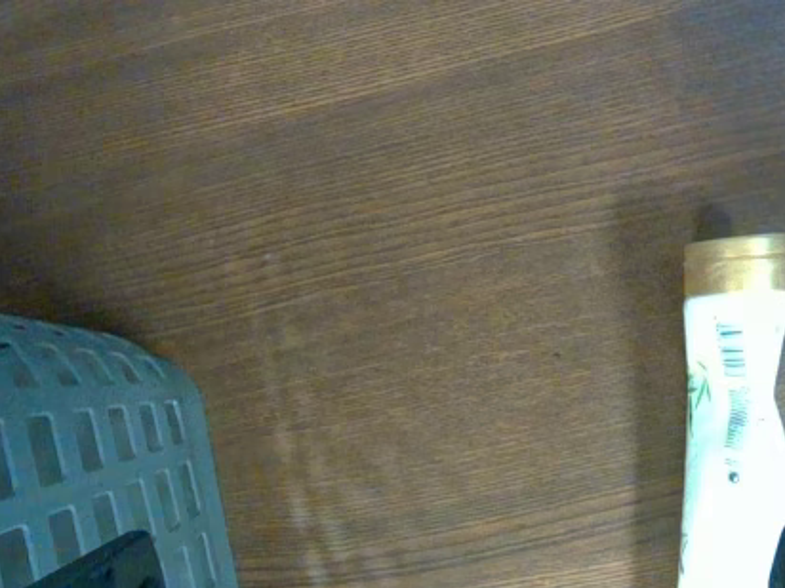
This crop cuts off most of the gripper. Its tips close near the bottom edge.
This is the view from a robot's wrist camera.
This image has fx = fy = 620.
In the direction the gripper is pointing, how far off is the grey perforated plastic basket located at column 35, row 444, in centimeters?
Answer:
10.6 cm
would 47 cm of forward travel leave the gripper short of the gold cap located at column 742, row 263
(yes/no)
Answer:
No
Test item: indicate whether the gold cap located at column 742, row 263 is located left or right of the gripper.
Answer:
Right
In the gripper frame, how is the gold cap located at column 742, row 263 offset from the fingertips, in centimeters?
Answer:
12.8 cm to the right; 2.2 cm down; 20.7 cm forward
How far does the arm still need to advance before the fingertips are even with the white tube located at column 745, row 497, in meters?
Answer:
0.163 m
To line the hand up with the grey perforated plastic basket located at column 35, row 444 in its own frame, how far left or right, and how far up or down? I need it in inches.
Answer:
6.0 in to the left; 2.1 in down
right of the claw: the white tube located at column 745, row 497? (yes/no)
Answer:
Yes
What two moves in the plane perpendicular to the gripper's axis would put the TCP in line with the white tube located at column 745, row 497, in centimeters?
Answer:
13.2 cm to the right; 12.5 cm down
